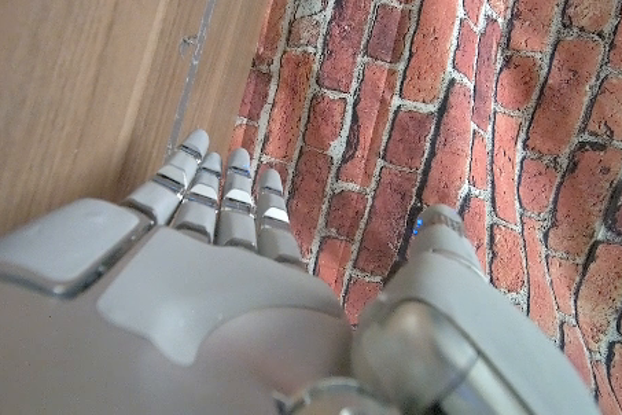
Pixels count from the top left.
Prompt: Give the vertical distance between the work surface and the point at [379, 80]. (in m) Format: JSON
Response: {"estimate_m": 0.214}

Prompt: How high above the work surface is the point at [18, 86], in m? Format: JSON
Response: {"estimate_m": 0.000}

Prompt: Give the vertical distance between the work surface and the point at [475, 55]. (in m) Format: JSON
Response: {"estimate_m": 0.362}

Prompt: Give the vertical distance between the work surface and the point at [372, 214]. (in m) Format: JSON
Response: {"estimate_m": 0.261}

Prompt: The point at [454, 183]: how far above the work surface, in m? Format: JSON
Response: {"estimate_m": 0.363}

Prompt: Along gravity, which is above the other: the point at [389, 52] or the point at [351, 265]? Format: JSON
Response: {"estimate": "point at [351, 265]"}

